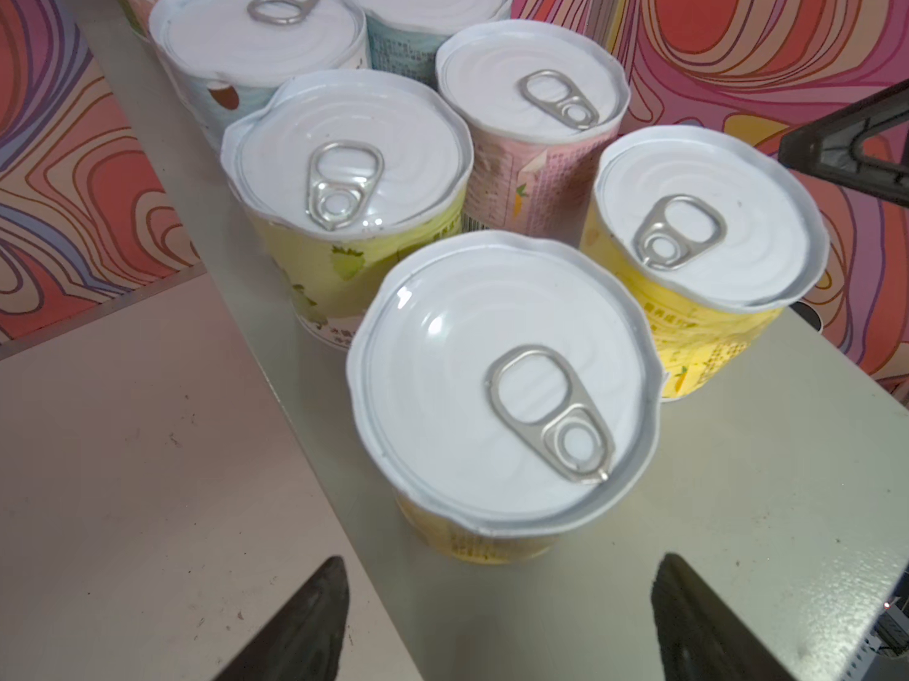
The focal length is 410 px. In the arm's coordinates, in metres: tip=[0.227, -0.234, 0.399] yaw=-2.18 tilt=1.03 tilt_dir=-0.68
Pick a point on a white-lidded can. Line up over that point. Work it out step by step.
White-lidded can: pixel (505, 371)
Spot straight below the gripper: (480, 597)
Error right in the image ≈ 0.001 m
Error up in the image ≈ 0.042 m
Image right, in the arm's axes = (cos(yaw), sin(yaw)) = (cos(-2.18), sin(-2.18)) = (-0.572, -0.820)
Image up, in the arm's axes = (-sin(yaw), cos(yaw)) = (0.820, -0.572)
Move = error right × image right + error up × image up = 0.001 × (-0.572, -0.820) + 0.042 × (0.820, -0.572) = (0.034, -0.025) m
Goal = tip + move = (0.227, -0.234) + (0.034, -0.025) = (0.261, -0.259) m
Length of the move = √(0.034² + (-0.025)²) = 0.042 m
Lined up before moving (within 0.02 m)? 0.042 ≥ 0.02, so no
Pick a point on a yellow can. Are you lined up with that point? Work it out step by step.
Yellow can: pixel (349, 163)
Spot straight below the gripper: (480, 597)
Error right in the image ≈ -0.047 m
Error up in the image ≈ 0.107 m
Image right, in the arm's axes = (cos(yaw), sin(yaw)) = (cos(-2.18), sin(-2.18)) = (-0.572, -0.820)
Image up, in the arm's axes = (-sin(yaw), cos(yaw)) = (0.820, -0.572)
Move = error right × image right + error up × image up = -0.047 × (-0.572, -0.820) + 0.107 × (0.820, -0.572) = (0.115, -0.023) m
Goal = tip + move = (0.227, -0.234) + (0.115, -0.023) = (0.342, -0.257) m
Length of the move = √(0.115² + (-0.023)²) = 0.117 m
Lined up (within 0.02 m)? 0.117 ≥ 0.02, so no
